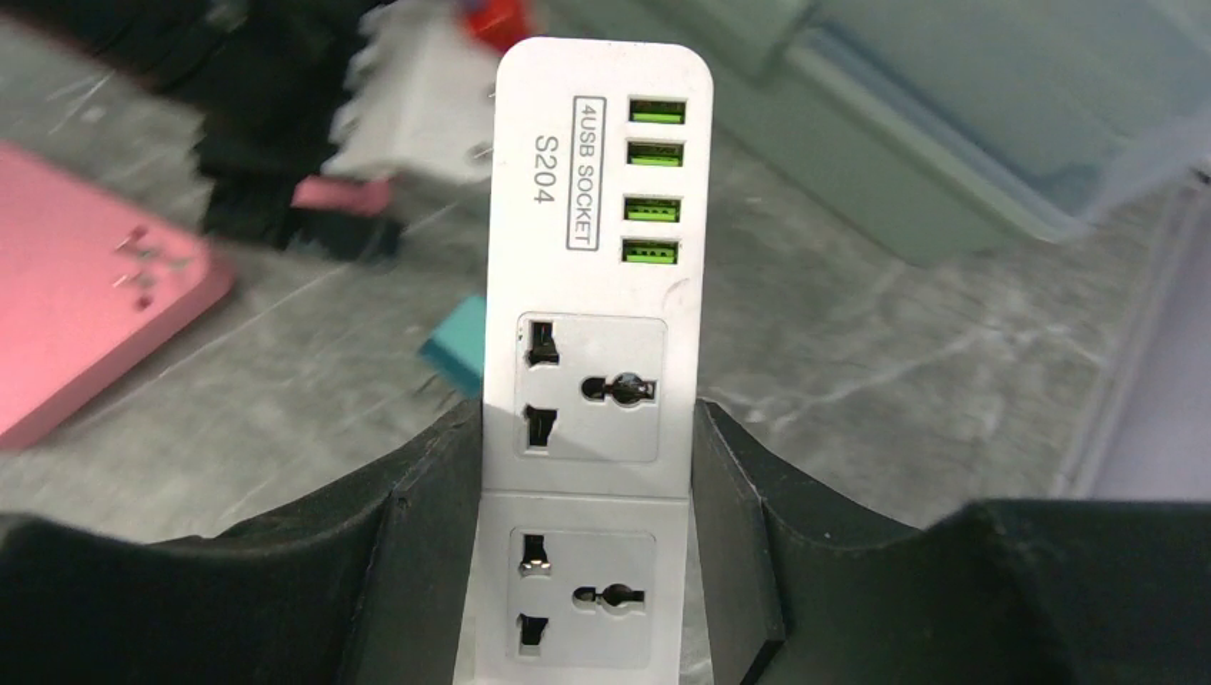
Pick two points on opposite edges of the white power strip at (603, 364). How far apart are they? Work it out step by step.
Real span ≈ 4.9 cm
Edge pixels: (486, 359), (696, 369)
Span in the image = √((696 − 486)² + (369 − 359)²) = 210 px
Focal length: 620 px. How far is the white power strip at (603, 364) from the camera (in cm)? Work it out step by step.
Distance from the camera = focal length × real span ÷ span in the image = 620 × 4.9 ÷ 210 = 14.5 cm
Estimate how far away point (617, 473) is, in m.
0.15
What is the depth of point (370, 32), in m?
0.21
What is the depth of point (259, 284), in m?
0.33
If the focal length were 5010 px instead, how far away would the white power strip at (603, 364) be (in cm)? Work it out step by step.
Distance from the camera = focal length × real span ÷ span in the image = 5010 × 4.9 ÷ 210 = 116.9 cm
